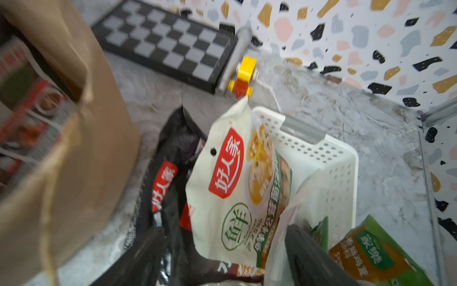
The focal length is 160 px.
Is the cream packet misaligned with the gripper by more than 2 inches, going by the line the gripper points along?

No.

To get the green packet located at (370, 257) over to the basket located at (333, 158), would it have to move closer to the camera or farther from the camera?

Farther.

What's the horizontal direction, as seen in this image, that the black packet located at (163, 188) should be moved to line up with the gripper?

Right.

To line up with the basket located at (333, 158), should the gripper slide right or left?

Right.

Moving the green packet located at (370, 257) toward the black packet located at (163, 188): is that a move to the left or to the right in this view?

Left.

